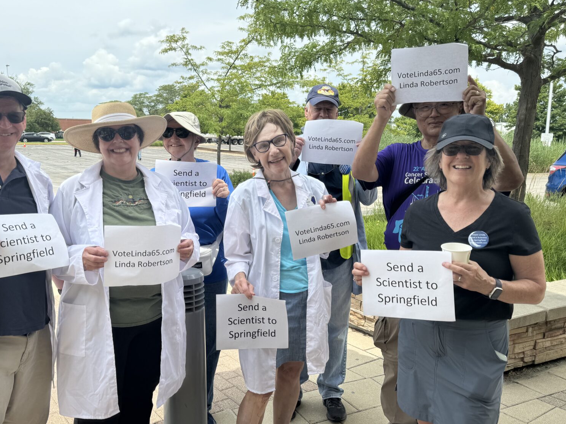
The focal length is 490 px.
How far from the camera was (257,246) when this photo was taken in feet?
9.16

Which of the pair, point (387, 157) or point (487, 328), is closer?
point (487, 328)

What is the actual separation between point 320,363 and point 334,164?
139cm

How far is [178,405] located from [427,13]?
494 cm

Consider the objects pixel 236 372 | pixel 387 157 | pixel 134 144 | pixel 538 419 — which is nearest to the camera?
pixel 134 144

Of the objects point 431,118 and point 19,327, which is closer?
point 19,327

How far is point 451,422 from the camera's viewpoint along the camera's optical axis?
2.26 metres

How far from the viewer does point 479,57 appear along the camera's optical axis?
610 centimetres

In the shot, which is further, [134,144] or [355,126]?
[355,126]

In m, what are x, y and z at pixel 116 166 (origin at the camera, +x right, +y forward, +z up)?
(-0.92, 2.66, 0.25)

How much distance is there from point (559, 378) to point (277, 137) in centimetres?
371

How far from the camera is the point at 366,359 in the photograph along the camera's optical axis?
4942 millimetres

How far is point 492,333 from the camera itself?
2.24 metres

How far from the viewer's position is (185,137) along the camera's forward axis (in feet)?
11.3

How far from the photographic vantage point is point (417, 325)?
2406 millimetres

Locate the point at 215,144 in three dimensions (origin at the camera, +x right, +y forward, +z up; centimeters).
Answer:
(-881, 6391, 886)

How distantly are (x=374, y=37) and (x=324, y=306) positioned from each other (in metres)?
4.54

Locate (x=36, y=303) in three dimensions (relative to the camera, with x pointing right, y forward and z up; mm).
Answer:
(-1205, 2325, -447)

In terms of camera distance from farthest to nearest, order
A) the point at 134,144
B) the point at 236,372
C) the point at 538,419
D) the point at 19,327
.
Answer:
the point at 236,372 > the point at 538,419 > the point at 134,144 > the point at 19,327

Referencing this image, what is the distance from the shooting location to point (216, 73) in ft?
54.5

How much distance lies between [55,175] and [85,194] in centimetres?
2274

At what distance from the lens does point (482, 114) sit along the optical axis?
2753mm

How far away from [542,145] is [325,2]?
74.5 ft
